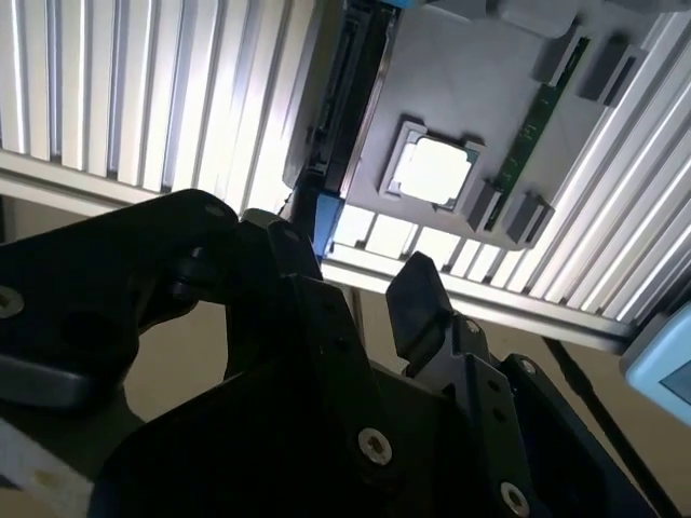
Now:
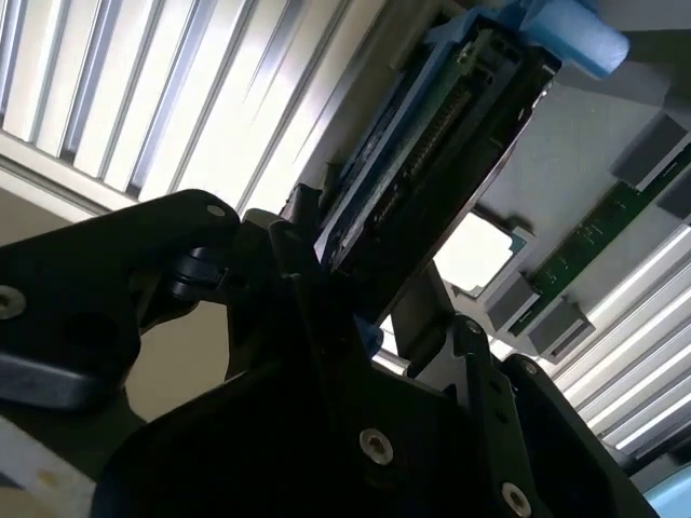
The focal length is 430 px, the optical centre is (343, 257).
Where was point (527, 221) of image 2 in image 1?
[478, 136]
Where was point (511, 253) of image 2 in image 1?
[469, 164]
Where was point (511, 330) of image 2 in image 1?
[486, 228]
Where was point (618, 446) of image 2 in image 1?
[618, 317]
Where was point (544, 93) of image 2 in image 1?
[391, 24]
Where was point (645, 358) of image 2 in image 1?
[616, 232]
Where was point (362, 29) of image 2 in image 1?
[306, 18]
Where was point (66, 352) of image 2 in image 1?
on the gripper
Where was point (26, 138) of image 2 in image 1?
[79, 168]
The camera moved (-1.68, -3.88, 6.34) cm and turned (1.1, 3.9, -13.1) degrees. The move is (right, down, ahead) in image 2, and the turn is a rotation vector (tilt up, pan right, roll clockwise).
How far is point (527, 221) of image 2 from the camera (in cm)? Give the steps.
Same point in image 1: (478, 136)
Lens distortion: small
Without the rotation = (478, 136) rotated by (-1.1, -3.9, 13.1) degrees = (468, 177)
Disparity in x = 468 - 527 = -59 px
Pixels from centre = 468 - 343 = 125 px
Depth = (focal length * move right - pixels from centre * move ahead) / disparity = (430 * (-1.68) - 125 * 6.34) / (-59) = (-722.4 - 792.5) / (-59) = -1514.9 / (-59) = 25.7 cm
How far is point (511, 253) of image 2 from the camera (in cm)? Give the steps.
Same point in image 1: (469, 164)
Lens distortion: small
Without the rotation = (469, 164) rotated by (-1.1, -3.9, 13.1) degrees = (454, 201)
Disparity in x = 454 - 511 = -57 px
Pixels from centre = 454 - 343 = 111 px
Depth = (focal length * move right - pixels from centre * move ahead) / disparity = (430 * (-1.68) - 111 * 6.34) / (-57) = (-722.4 - 703.74) / (-57) = -1426.14 / (-57) = 25.0 cm
